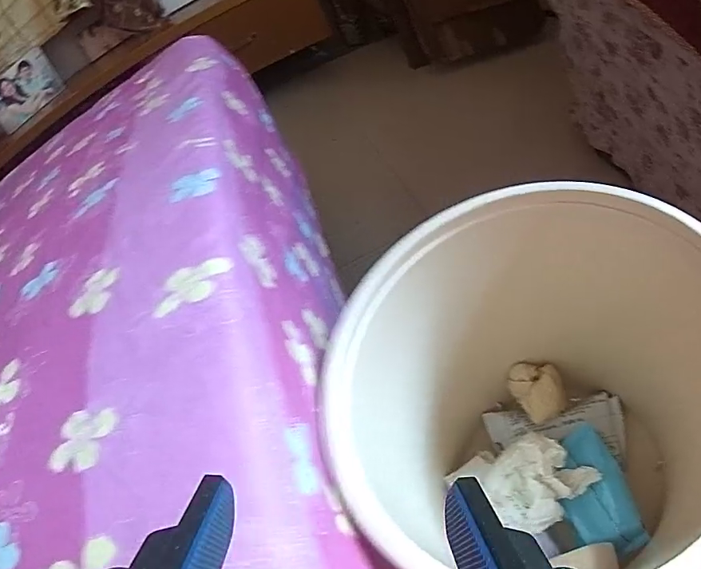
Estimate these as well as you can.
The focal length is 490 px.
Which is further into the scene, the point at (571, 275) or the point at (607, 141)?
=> the point at (607, 141)
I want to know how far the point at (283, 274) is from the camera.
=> 12.5 inches
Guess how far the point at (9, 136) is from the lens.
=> 50.6 inches
